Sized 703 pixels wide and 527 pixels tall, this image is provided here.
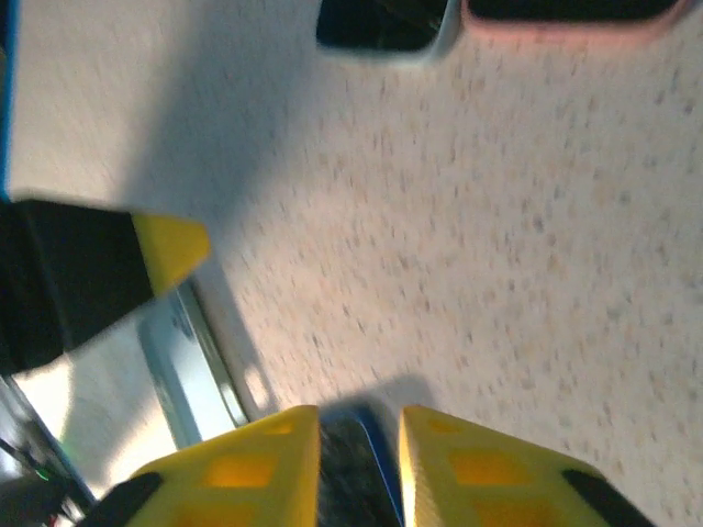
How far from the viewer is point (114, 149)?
0.355m

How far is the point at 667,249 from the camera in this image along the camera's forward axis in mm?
136

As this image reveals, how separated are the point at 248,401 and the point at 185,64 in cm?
22.9

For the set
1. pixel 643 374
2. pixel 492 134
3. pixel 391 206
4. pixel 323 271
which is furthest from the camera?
pixel 323 271

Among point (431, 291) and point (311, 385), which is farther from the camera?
point (311, 385)

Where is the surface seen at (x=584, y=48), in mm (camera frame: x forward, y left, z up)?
(149, -81, 77)

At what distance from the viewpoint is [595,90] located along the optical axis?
5.78 inches

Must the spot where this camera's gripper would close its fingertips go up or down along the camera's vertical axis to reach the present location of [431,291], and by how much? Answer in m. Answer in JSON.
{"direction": "up", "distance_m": 0.024}

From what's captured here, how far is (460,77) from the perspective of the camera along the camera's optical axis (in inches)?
6.91

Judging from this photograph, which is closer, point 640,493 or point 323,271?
point 640,493

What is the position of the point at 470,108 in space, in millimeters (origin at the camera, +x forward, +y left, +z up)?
(174, -48, 65)

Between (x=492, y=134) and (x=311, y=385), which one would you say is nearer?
(x=492, y=134)

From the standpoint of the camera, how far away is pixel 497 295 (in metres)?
0.169

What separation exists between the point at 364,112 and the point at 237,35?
11.4 cm

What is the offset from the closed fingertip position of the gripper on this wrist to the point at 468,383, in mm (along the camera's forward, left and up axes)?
(84, -46, -13)

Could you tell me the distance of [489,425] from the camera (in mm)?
172

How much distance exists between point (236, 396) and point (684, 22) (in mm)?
269

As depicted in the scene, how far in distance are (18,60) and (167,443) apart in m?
0.476

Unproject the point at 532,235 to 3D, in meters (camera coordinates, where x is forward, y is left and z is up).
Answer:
(0.161, -0.067, 0.012)

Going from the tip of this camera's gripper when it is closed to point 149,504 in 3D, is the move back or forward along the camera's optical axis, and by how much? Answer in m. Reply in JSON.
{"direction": "back", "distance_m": 0.036}

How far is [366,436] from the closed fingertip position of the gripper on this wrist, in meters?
0.111

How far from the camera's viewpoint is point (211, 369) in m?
0.264

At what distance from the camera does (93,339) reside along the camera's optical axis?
6.06 inches

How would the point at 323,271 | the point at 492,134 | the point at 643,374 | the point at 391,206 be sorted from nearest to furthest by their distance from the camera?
the point at 643,374 → the point at 492,134 → the point at 391,206 → the point at 323,271

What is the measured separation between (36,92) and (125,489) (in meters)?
0.550

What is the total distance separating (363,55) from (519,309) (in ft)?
0.425

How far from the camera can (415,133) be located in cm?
18.9
